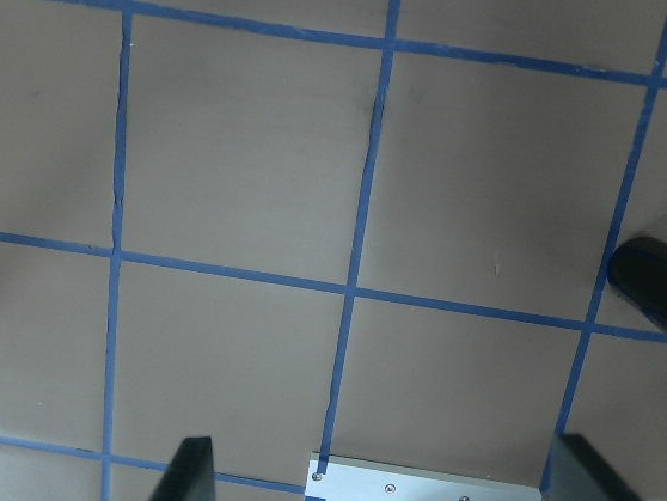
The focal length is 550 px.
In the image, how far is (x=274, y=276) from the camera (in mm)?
559

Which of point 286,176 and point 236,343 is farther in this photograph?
point 236,343

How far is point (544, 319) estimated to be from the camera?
0.552m

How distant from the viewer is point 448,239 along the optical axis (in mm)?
539

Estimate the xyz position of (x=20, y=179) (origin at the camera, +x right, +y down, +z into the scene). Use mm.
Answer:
(-310, -70, 550)

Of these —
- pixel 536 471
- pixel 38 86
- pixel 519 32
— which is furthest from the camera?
pixel 536 471

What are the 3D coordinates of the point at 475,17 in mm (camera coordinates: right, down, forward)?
(126, -207, 488)

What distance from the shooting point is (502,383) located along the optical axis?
1.876ft

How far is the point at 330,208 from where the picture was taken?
0.538 m

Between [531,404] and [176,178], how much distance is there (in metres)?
0.429

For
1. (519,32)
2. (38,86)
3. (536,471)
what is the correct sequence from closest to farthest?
(519,32), (38,86), (536,471)

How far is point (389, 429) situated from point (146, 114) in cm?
40.6

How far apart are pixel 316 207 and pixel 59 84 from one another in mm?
270

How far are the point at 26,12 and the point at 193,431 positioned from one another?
1.472 ft

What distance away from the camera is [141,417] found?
608 millimetres

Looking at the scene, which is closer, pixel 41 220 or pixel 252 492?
pixel 41 220

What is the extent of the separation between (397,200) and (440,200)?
0.135 feet

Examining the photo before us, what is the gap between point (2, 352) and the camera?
0.599 m

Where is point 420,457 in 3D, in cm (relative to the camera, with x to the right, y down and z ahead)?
(9.4, 22.4, 59.9)

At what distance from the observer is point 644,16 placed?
1.570ft

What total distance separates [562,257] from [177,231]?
1.246 feet

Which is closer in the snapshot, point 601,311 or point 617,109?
point 617,109

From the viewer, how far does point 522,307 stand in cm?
55.1
